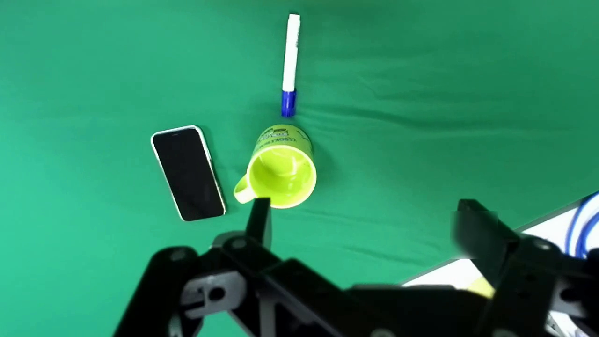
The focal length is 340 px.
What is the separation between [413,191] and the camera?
1.799 ft

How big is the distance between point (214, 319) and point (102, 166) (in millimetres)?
344

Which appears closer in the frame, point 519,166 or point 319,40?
point 319,40

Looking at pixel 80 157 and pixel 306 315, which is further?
pixel 80 157

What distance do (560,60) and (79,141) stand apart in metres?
0.688

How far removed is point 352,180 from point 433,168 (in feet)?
0.414

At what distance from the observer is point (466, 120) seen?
1.648 feet

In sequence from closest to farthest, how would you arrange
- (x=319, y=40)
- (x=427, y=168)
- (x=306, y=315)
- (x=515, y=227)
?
1. (x=306, y=315)
2. (x=319, y=40)
3. (x=427, y=168)
4. (x=515, y=227)

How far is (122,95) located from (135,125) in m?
0.044

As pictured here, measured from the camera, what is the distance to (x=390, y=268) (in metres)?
0.611

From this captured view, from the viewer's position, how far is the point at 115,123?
0.488 metres

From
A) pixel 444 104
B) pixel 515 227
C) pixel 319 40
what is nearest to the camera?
pixel 319 40

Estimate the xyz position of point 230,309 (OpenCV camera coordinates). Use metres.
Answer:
(-0.024, 0.047, 0.116)

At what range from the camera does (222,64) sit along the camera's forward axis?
0.459m

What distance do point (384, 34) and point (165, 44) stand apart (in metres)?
0.287

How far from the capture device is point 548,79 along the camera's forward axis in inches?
19.02

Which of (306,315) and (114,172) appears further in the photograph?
(114,172)

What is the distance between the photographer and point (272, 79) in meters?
0.469

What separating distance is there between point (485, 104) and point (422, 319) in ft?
1.606

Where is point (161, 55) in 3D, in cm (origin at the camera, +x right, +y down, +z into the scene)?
(-18.5, -15.1, 45.2)

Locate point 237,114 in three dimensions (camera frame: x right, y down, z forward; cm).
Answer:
(-9.2, -7.8, 48.8)

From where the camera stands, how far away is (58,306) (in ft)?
2.038

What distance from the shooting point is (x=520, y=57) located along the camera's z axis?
0.470 metres
